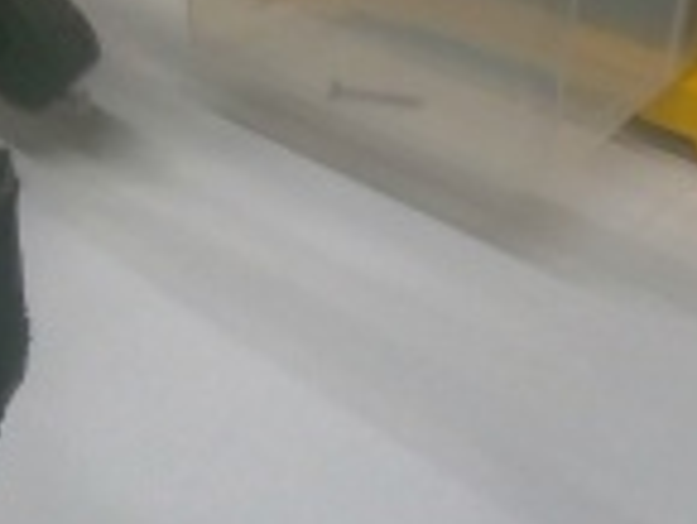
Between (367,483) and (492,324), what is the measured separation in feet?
0.18

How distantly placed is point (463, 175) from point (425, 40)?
36 mm

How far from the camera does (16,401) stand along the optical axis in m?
0.21

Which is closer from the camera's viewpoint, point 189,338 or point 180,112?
point 189,338

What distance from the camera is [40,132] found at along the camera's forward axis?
29.7 centimetres

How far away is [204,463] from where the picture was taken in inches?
8.01

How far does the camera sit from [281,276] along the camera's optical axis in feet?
0.81

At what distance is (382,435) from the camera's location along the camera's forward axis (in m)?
0.21

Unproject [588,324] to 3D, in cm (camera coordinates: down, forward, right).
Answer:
(1.4, 23.7, 5.4)

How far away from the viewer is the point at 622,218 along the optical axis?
0.27 meters

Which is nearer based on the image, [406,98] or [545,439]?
[545,439]

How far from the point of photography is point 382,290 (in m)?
0.24

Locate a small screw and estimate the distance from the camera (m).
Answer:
[362, 93], 0.255 m

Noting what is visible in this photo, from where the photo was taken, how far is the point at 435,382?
222 mm

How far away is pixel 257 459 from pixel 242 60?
118mm

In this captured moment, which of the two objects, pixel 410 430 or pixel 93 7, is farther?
pixel 93 7

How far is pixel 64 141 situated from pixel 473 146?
12.1 cm

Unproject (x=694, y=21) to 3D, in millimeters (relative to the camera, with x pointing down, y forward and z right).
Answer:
(-62, 266, 90)
